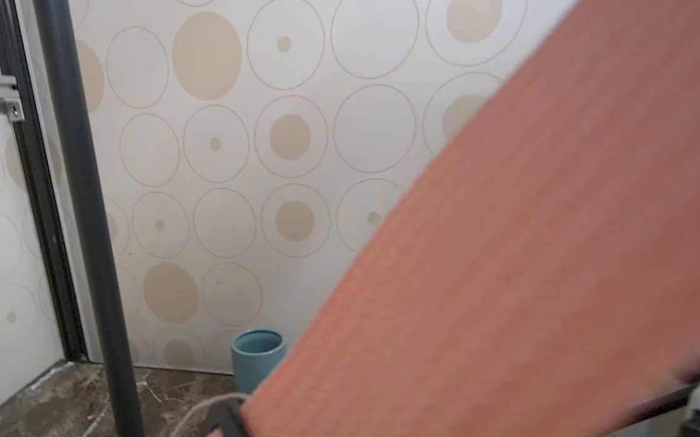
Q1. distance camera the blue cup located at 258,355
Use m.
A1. about 0.511 m

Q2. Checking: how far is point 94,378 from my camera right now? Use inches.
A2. about 22.4 in

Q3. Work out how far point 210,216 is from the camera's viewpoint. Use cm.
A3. about 62.9 cm

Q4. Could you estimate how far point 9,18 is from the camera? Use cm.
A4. about 55.9 cm

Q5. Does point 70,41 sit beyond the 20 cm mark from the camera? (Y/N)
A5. Y

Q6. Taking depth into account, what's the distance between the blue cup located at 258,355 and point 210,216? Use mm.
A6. about 229 mm

